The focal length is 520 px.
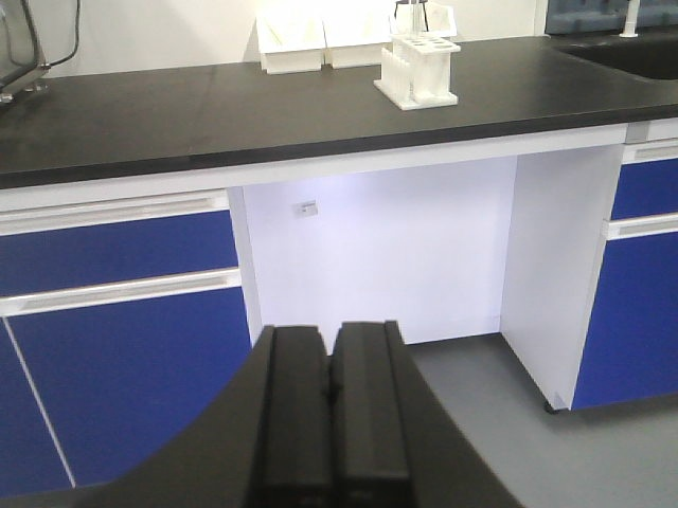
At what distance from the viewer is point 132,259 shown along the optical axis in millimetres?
864

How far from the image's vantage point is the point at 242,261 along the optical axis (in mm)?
958

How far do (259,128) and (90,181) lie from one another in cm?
27.3

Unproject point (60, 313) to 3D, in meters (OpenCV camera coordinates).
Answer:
(-0.447, 0.137, 0.883)

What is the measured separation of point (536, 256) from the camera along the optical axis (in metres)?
1.225

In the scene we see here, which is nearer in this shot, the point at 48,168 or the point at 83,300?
the point at 48,168

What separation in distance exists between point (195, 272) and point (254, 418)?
838 mm

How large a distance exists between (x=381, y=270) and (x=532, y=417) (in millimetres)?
495

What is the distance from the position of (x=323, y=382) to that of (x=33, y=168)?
0.802m

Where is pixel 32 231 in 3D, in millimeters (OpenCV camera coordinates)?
(-458, -2, 818)

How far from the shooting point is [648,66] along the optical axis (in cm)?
135.6

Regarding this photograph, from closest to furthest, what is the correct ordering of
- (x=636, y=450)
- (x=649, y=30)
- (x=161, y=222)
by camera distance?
(x=161, y=222) < (x=636, y=450) < (x=649, y=30)

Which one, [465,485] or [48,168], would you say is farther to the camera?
[48,168]

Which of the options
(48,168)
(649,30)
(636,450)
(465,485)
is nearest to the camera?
(465,485)

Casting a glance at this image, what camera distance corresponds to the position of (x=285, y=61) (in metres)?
1.245

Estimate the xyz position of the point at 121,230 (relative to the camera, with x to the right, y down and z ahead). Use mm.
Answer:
(-329, -3, 838)

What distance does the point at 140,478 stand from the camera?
66 mm

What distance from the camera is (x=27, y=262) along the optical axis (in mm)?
839

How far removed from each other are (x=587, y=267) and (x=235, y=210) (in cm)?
68.7

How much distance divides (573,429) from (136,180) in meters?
1.090

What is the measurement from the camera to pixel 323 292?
136.2cm

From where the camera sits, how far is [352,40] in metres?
1.233

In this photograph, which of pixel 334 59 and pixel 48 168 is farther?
pixel 334 59
